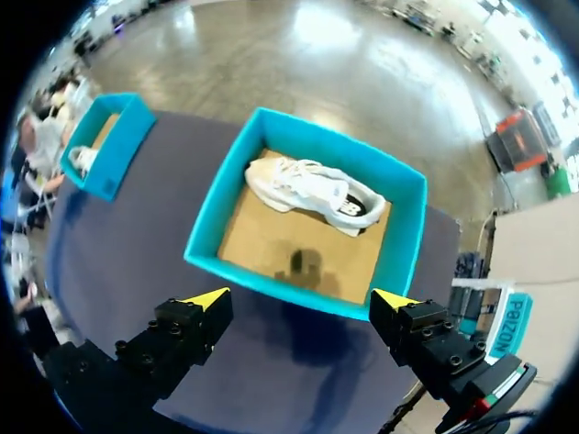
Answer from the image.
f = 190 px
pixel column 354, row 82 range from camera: 1601 millimetres
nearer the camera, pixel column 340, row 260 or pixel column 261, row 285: Pixel column 261, row 285
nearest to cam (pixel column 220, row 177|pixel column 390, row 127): Pixel column 220, row 177
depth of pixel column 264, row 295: 393 millimetres
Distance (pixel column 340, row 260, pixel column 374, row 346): 258 millimetres
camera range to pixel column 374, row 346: 377 millimetres
